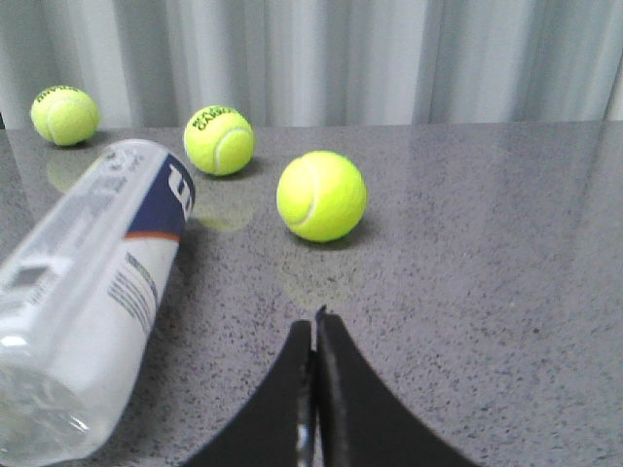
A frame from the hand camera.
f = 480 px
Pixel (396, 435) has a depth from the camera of 6.7 cm.
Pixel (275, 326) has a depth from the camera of 27.9 cm.
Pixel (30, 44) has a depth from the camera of 60.5 cm.
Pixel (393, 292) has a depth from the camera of 30.8 cm.
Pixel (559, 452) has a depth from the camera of 20.8 cm.
